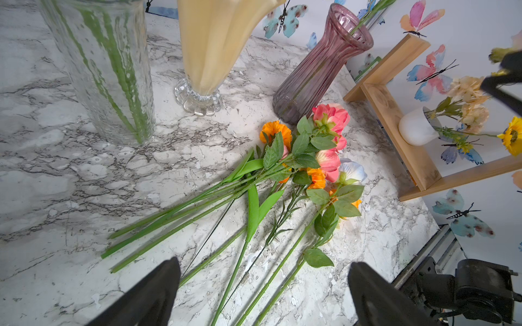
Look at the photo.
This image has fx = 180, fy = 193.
How far ahead of the fingertips is the pink bloom @ <327, 157>, measured along the gripper's pointing direction?

0.271 m

I need the approach-axis distance from the fingertips to the long green rose stem @ <310, 224>.

0.214 m

In which direction and by how much should the end effector translate sideways to align with the long green rose stem @ <310, 224>?

0.095 m to the right

With respect to the gripper, is the pink bloom @ <327, 157> located on the left or on the right?

Right

